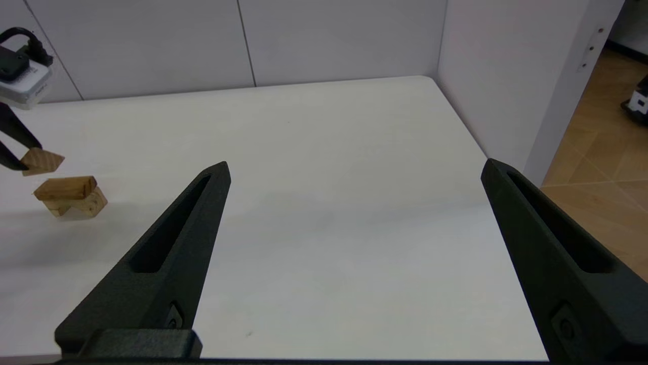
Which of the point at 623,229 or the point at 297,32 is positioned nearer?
the point at 297,32

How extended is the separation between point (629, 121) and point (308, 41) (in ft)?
8.357

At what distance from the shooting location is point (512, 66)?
1.239 feet

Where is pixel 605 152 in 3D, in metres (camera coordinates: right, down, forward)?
(1.675, -0.194, 1.933)

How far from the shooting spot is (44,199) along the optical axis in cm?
38.8

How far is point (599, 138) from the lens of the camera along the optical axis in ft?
6.711

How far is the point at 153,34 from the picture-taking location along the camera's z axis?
2.089 ft

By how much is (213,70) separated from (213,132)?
196mm

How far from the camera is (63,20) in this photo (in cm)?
62.0

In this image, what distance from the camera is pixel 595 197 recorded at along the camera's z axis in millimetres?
1655

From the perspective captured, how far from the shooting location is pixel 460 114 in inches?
22.16

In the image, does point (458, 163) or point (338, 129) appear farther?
point (338, 129)

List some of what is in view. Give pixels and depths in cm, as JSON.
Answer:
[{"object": "pale arched block", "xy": [79, 207], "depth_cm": 40.1}, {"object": "white bench", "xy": [329, 152], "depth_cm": 48.6}]

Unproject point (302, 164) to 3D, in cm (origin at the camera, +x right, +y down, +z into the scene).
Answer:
(-3.1, -2.9, 46.7)

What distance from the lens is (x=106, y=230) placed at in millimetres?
387

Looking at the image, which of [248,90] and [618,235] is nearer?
[248,90]

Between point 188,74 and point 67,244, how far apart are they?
43.7cm

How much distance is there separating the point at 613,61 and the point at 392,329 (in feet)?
12.767
